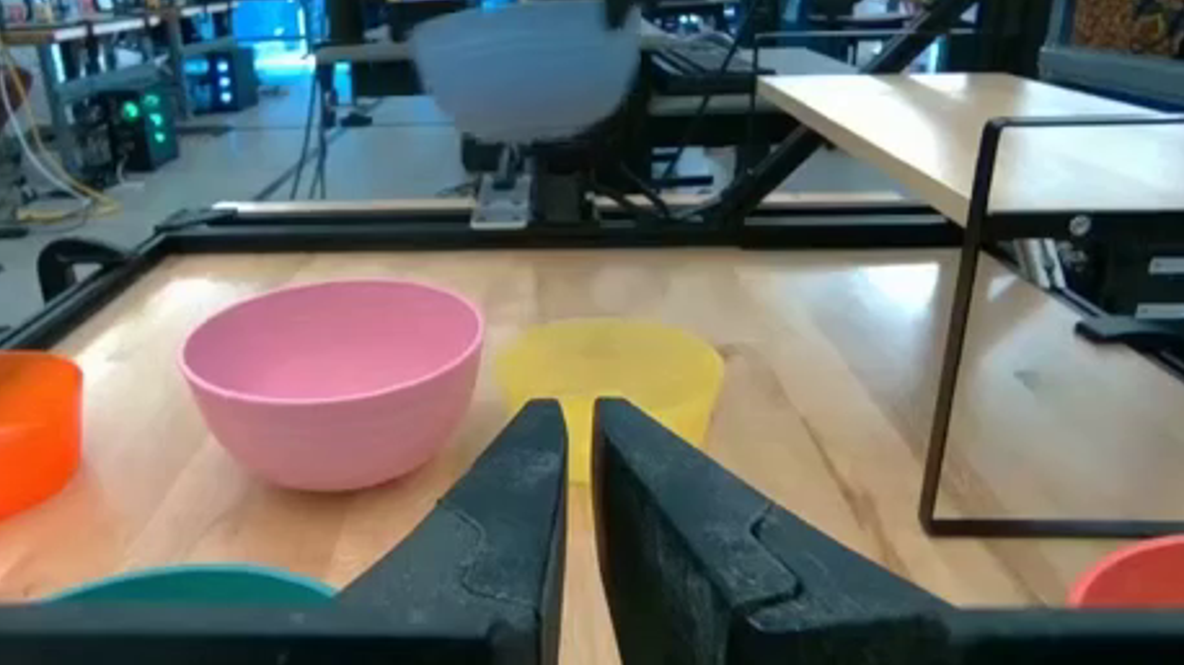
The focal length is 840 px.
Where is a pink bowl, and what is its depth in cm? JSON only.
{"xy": [332, 368], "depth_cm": 47.4}
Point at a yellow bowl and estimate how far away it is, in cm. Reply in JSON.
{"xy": [580, 360], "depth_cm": 48.2}
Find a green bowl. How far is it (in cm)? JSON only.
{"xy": [228, 586], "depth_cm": 25.0}
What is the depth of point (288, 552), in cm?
36.9
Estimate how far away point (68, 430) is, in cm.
42.0
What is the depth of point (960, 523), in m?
0.365
